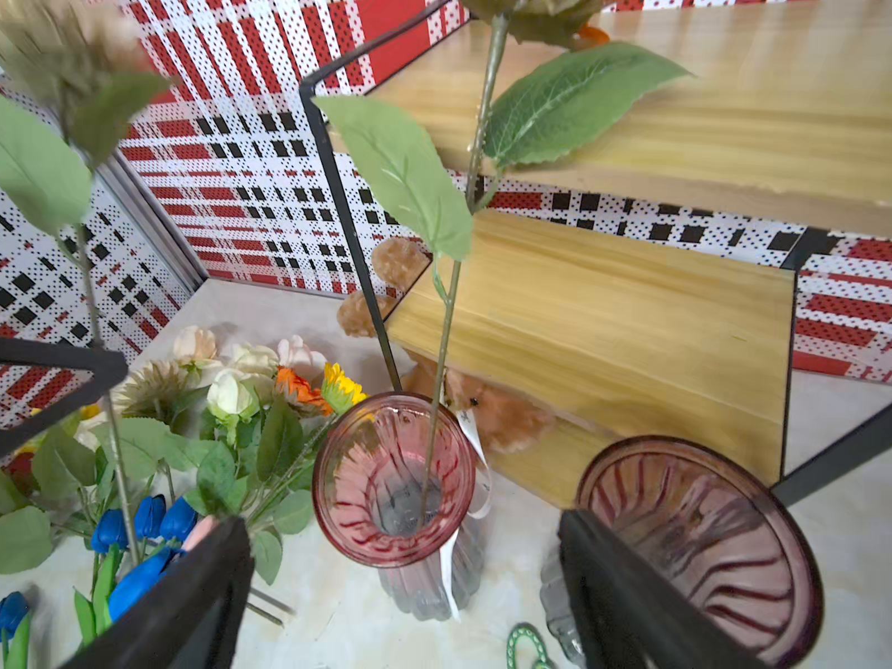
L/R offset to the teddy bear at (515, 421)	10.7 centimetres to the right
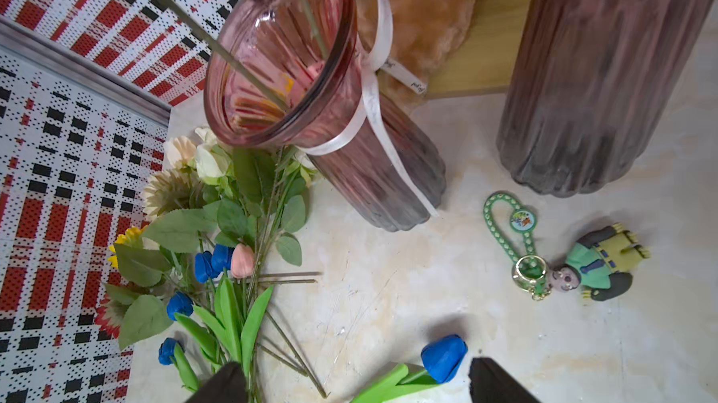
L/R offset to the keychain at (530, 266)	15.5 centimetres to the right
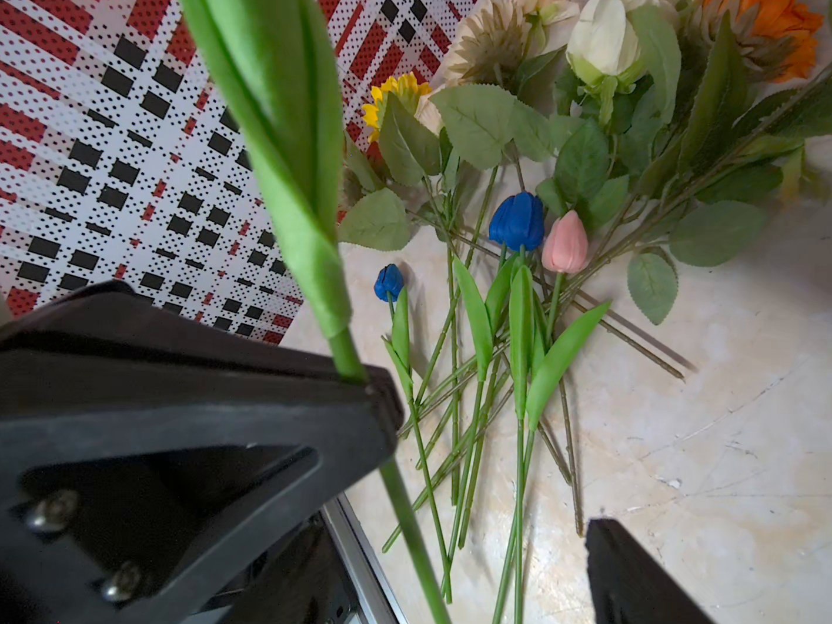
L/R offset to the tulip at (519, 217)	5.1 centimetres to the right
